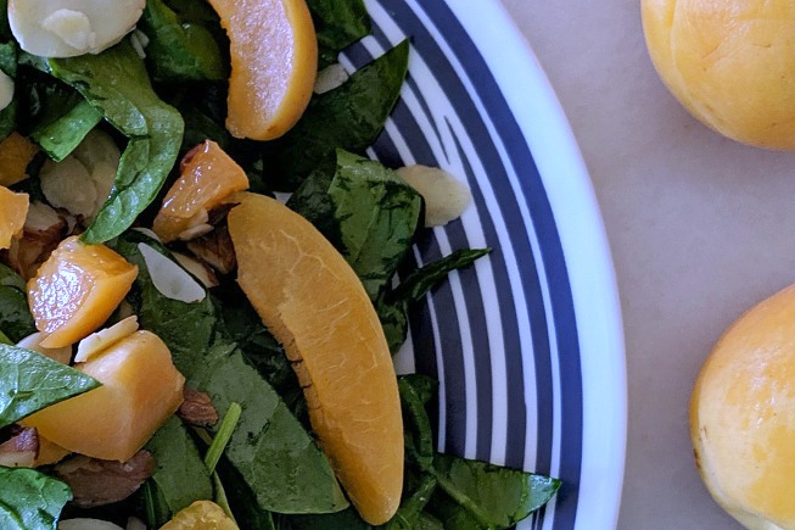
Estimate the camera's range to the apricot slice seen at 325,346.
17.0cm
What distance is the spinach leaf seen at 236,381 from the camera at?
16.9cm
how far the apricot slice seen at 325,346 from the spinach leaf seen at 236,381
1.5cm
Tell me the distance between the camera and the point at 762,189.
20.2cm
Roughly how far is the point at 308,275 from the point at 375,81 in the actual scene?
3.5cm
What depth would a depth sensor at the camera report for the point at 733,1?
17.3cm
I need the actual distance from the point at 733,1 to the point at 762,189, not the on-screen one.
4.1cm
Less than 30cm from the camera: is that where the point at 375,81 is? Yes or no?
yes
